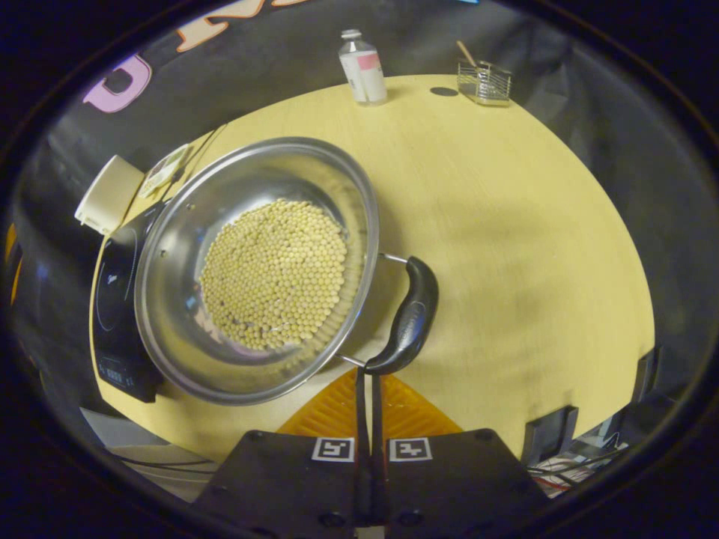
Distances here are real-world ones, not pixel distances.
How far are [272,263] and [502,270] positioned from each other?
232mm

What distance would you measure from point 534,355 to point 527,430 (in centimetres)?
8.7

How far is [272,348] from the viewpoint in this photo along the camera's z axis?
21.2 cm

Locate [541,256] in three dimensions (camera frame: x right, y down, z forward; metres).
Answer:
(0.182, -0.016, 0.192)

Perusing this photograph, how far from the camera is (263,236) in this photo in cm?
25.6

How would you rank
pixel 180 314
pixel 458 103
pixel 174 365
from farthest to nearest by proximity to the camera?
pixel 458 103 > pixel 180 314 > pixel 174 365

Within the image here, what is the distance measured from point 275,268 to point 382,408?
192 millimetres

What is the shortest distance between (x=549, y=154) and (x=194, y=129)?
77.8 cm

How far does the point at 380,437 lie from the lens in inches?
2.79

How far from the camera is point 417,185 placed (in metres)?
0.253

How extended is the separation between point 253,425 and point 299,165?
1.051 feet

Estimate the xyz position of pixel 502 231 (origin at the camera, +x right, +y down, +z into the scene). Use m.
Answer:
(0.144, -0.045, 0.211)

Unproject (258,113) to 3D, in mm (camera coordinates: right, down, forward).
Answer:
(-245, -428, 426)

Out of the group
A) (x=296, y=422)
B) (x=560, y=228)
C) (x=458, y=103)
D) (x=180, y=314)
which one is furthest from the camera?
(x=458, y=103)

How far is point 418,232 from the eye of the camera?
231 mm

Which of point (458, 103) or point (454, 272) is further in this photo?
point (458, 103)

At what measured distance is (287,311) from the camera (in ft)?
0.731

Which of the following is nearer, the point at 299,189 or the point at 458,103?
the point at 299,189

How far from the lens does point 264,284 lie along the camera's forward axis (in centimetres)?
23.8

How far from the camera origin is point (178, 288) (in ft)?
0.790

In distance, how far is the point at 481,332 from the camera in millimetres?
183

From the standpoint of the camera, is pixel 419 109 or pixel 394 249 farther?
pixel 419 109

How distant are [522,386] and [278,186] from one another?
1.141ft
